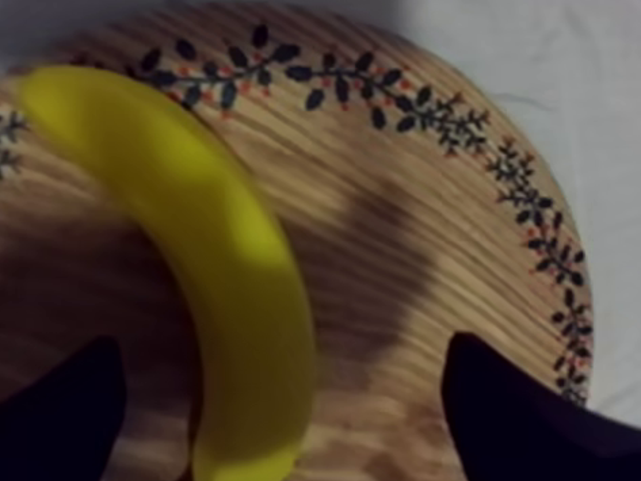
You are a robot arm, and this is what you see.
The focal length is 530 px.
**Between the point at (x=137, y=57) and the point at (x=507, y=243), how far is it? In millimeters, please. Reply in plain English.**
Around 144 mm, point to point.

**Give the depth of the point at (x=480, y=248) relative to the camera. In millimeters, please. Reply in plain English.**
Estimated at 188 mm.

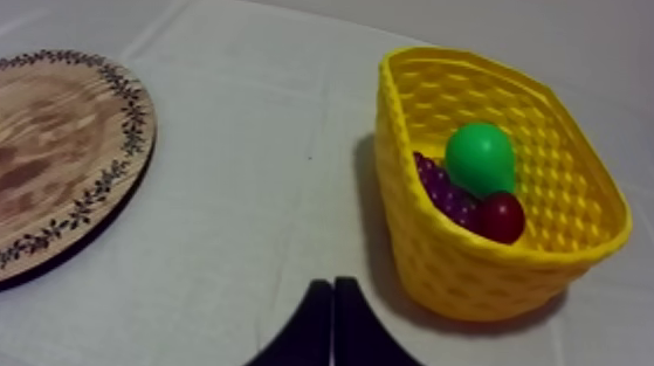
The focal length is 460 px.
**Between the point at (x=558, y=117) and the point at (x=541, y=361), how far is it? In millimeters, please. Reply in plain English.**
Around 211 mm, point to point.

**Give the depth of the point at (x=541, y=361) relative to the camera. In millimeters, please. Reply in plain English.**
Estimated at 289 mm.

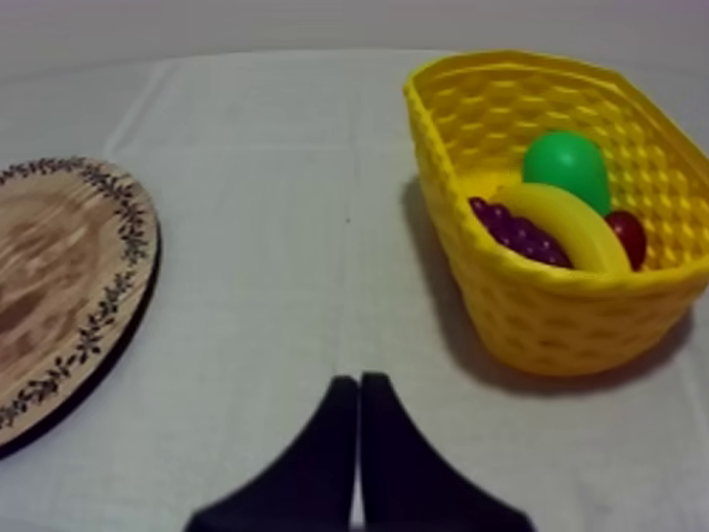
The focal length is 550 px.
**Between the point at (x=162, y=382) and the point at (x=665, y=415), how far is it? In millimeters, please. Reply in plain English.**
Around 293 mm, point to point.

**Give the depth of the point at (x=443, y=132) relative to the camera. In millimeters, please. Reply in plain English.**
Estimated at 384 mm.

